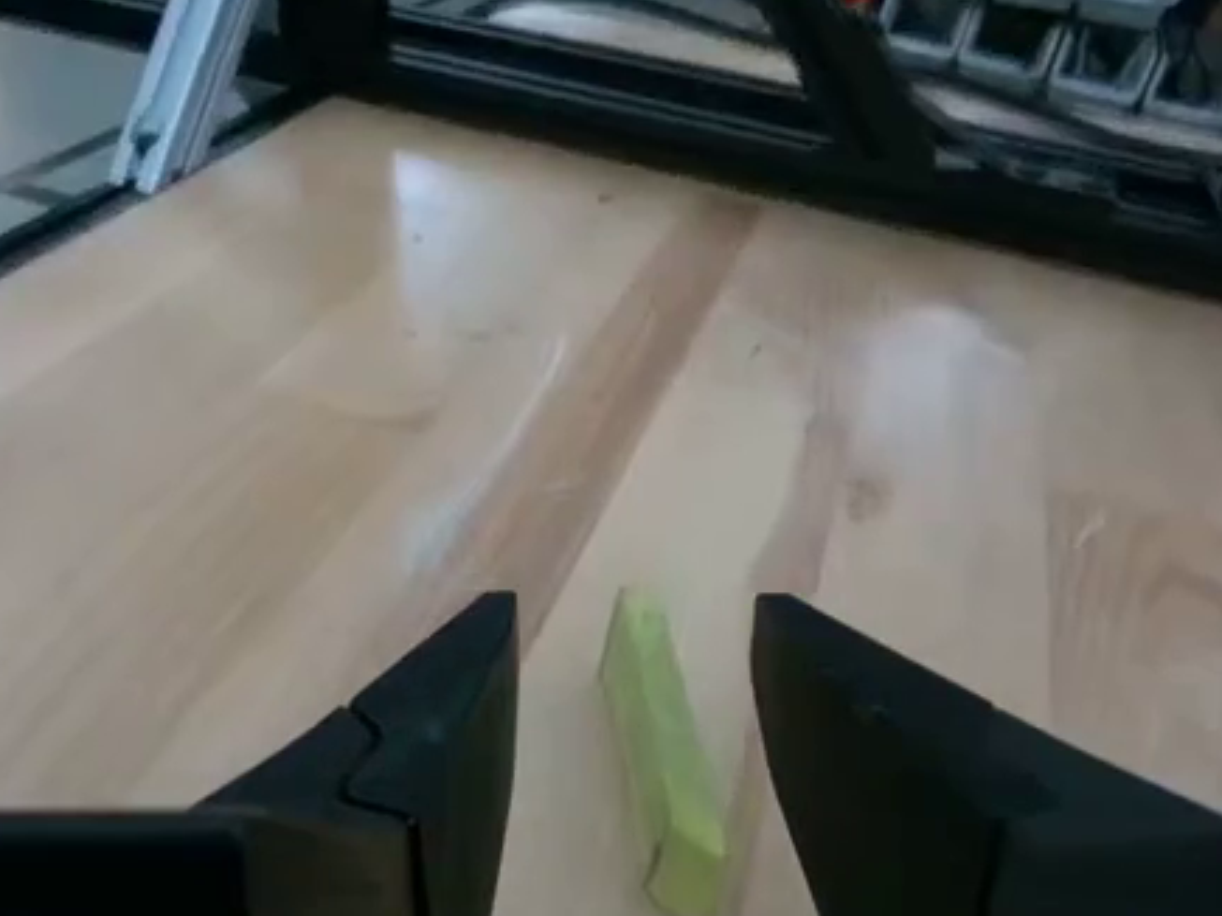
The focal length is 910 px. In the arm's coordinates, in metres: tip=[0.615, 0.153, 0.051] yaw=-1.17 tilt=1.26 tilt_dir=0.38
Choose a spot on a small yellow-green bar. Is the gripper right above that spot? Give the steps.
Small yellow-green bar: at (661, 765)
Going straight down, the gripper lands at: (593, 846)
Gap right in the picture ≈ 0.008 m
Gap up in the picture ≈ 0.003 m
Picture right, in the arm's axes = (cos(yaw), sin(yaw)) = (cos(-1.17), sin(-1.17)) = (0.390, -0.921)
Picture up, in the arm's axes = (-sin(yaw), cos(yaw)) = (0.921, 0.390)
Move = gap right × picture right + gap up × picture up = 0.008 × (0.390, -0.921) + 0.003 × (0.921, 0.390) = (0.006, -0.006) m
Target = tip + move = (0.615, 0.153) + (0.006, -0.006) = (0.621, 0.147) m
Distance to move = √(0.006² + (-0.006)²) = 0.008 m
Lined up (within 0.02 m)? 0.008 < 0.02, so yes
